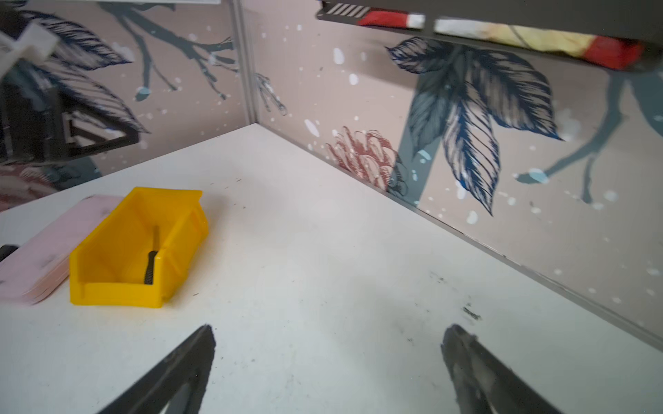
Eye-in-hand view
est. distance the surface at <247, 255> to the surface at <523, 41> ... 0.460 metres.
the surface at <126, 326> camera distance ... 0.326 metres.
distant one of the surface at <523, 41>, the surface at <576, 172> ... The surface at <576, 172>.
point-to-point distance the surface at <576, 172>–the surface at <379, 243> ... 0.325 metres.
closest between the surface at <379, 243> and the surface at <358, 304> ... The surface at <358, 304>.
